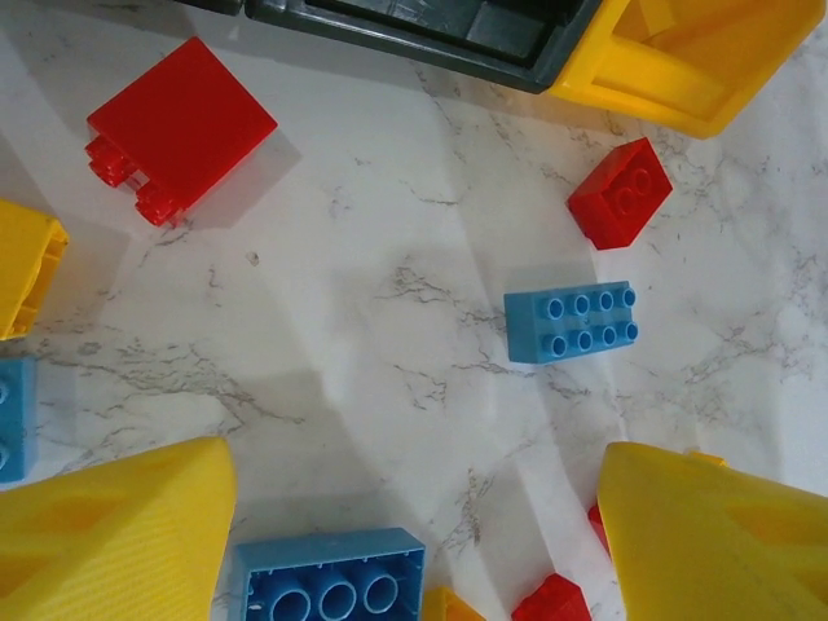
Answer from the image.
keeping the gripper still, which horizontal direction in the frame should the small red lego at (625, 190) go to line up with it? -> Left.
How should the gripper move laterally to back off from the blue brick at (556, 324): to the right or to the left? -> Left.
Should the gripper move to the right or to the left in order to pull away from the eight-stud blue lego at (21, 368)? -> Right.
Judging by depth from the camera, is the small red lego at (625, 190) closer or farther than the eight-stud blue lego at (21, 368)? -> Farther.
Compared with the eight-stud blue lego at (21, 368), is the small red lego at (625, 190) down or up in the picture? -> Up.
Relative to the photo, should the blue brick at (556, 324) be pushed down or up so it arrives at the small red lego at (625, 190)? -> Up.
